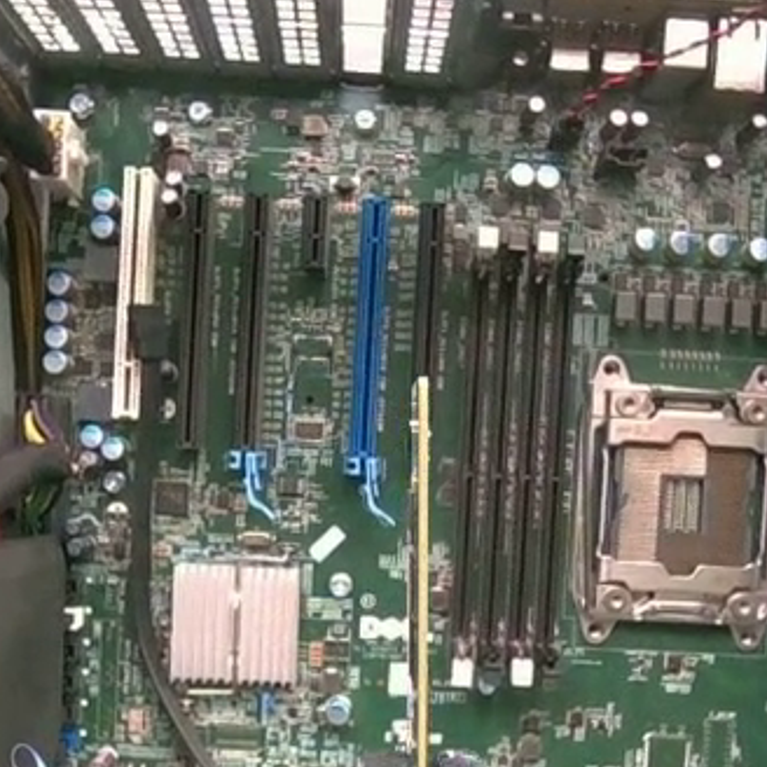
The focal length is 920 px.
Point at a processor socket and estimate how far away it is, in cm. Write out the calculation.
Pixel: (681, 468)
Opposite edges: (675, 620), (686, 388)
Size in pixels = √((686 − 675)² + (620 − 388)²) = 232 px
Physical size ≈ 8.3 cm
Distance from the camera = focal length × physical size / size in pixels = 920 × 8.3 / 232 = 32.9 cm
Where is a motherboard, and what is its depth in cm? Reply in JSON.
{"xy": [606, 277], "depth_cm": 32.8}
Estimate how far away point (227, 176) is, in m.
0.326
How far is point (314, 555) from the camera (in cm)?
33.1
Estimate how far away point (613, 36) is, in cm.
31.1
